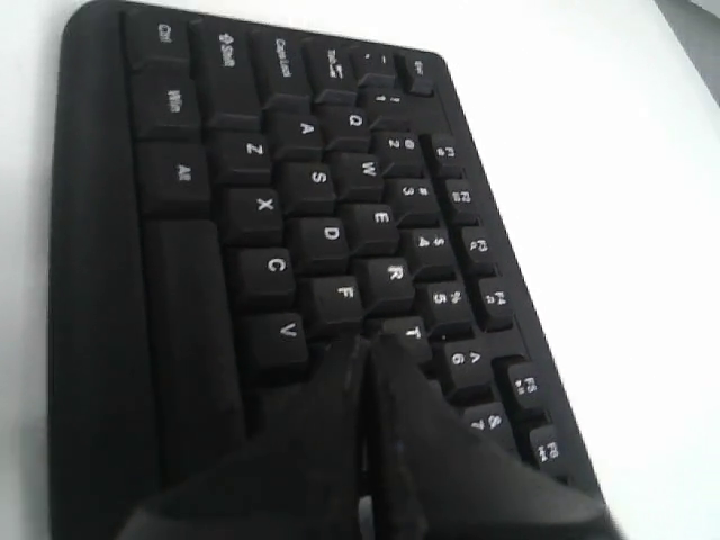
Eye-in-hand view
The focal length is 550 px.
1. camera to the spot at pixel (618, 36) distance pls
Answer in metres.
Around 0.367 m.
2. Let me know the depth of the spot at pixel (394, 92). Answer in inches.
8.0 in or so.
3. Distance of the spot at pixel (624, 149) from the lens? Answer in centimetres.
It's 30.9 cm away.
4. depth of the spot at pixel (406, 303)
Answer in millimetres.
It's roughly 167 mm from the lens.
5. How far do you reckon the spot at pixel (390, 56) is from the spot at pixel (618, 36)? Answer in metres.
It's about 0.230 m.
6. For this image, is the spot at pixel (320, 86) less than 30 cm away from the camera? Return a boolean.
True
